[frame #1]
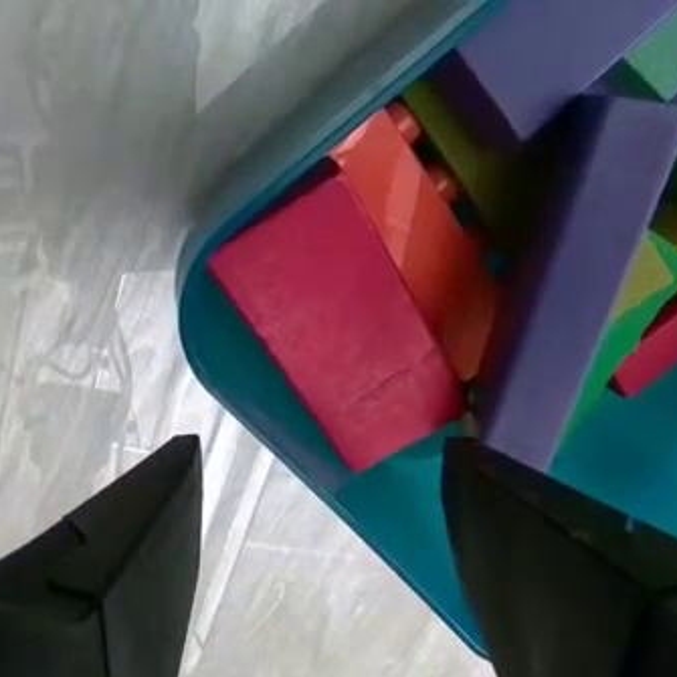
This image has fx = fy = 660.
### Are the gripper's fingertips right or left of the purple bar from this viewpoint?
left

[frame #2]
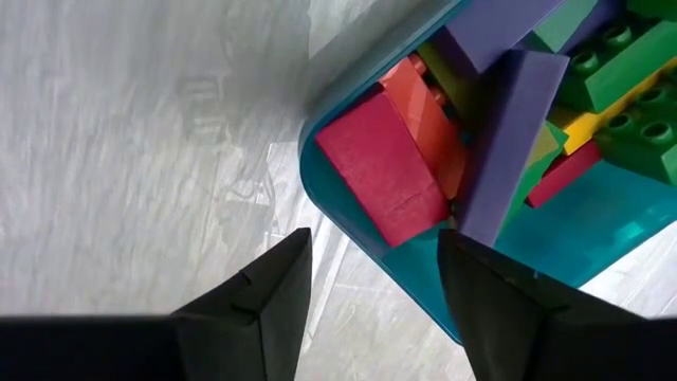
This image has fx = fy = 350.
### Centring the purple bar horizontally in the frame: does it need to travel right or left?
left

